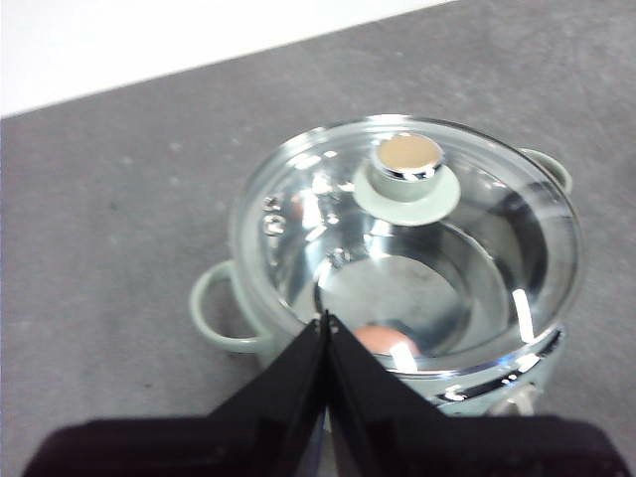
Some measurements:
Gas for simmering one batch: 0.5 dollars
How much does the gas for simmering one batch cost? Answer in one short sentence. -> The gas for one batch costs 0.5 dollars.
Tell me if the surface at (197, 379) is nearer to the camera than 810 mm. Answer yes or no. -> yes
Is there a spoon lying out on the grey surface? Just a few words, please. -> No, no spoon there.
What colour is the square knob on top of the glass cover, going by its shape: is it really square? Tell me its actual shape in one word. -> Round
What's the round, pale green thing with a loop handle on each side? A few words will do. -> A cooking pot
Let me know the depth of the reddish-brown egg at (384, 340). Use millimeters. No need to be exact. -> 346 mm
